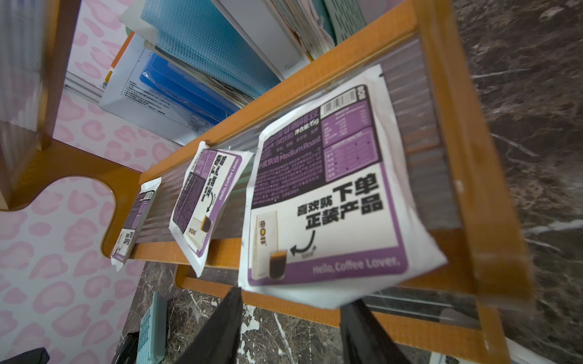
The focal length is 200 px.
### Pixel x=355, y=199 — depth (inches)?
3.3 inches

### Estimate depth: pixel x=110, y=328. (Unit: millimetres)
608 millimetres

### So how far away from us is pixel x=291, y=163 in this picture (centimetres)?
11.7 centimetres

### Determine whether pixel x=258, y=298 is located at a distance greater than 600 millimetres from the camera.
no

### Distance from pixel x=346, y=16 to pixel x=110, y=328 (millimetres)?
932 millimetres

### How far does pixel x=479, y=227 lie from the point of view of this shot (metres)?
0.060 metres

